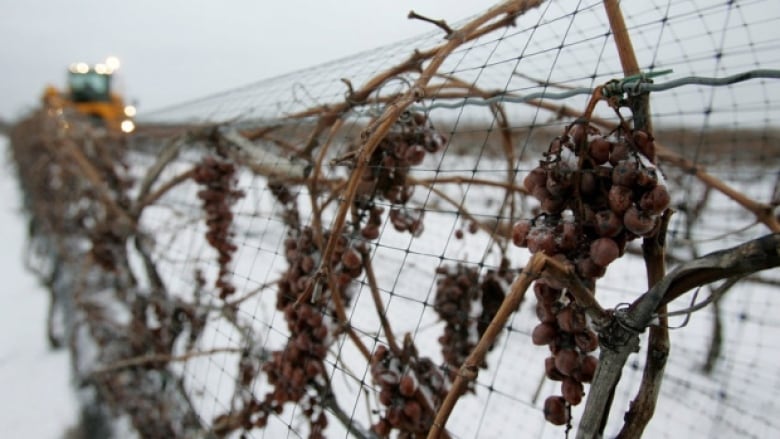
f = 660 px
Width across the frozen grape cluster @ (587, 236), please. Approximately 7.2 cm.
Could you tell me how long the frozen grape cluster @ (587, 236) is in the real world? I make the frozen grape cluster @ (587, 236) about 15.4 cm.
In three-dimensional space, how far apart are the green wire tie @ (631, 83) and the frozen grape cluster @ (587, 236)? The distance is about 8.5 cm.
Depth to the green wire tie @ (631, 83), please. 35.1 cm, roughly.
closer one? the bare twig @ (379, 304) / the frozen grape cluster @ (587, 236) It looks like the frozen grape cluster is nearer.
